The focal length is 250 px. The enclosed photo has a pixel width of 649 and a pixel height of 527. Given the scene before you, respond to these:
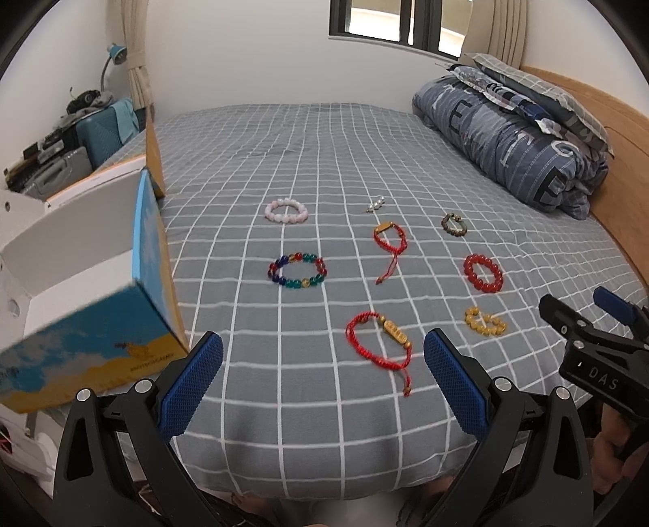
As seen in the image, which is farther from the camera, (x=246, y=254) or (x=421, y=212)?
(x=421, y=212)

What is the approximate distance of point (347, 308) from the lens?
263 mm

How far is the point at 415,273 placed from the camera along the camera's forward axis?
30.9 cm

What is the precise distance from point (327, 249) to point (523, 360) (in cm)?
29.4

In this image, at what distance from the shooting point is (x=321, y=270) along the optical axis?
303 millimetres

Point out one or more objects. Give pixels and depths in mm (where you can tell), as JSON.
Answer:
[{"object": "small brown bead bracelet", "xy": [453, 224]}, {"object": "pale pink bead bracelet", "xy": [286, 211]}, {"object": "multicoloured bead bracelet", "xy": [297, 270]}, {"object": "red bead bracelet", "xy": [483, 273]}, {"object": "gold bar", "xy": [395, 332], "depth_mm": 234}, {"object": "grey checked bedsheet", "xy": [284, 134], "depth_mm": 809}]

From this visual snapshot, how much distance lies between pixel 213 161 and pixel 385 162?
1.607 feet

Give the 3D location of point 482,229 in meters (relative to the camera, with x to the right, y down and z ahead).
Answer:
(0.306, -0.071, 0.403)

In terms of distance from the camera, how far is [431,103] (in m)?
0.89

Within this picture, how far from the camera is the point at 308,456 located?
153mm

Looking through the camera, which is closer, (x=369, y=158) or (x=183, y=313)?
(x=183, y=313)

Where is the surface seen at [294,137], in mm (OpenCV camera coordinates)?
(-100, -448, 784)

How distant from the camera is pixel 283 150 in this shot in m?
0.67

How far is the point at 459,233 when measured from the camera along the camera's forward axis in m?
0.38

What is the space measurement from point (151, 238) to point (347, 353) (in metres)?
0.23

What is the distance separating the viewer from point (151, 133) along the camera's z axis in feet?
0.98

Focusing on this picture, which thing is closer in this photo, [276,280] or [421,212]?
[276,280]

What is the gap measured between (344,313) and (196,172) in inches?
21.43
